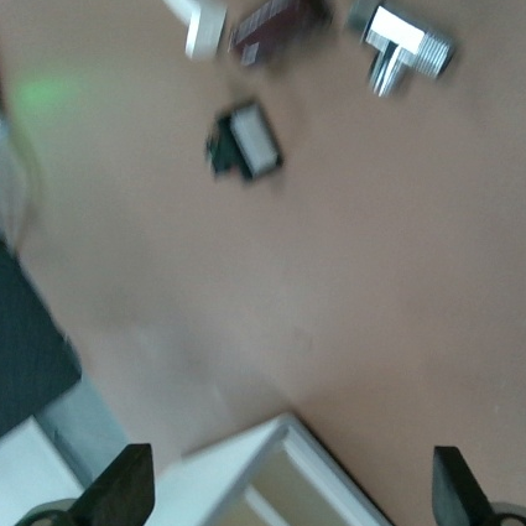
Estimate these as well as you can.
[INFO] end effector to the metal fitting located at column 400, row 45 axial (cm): 10.1
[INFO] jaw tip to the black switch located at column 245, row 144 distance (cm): 23.4
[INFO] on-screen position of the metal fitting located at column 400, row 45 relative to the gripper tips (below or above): above
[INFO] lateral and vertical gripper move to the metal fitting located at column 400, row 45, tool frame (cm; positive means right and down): (+5.0, -18.2)
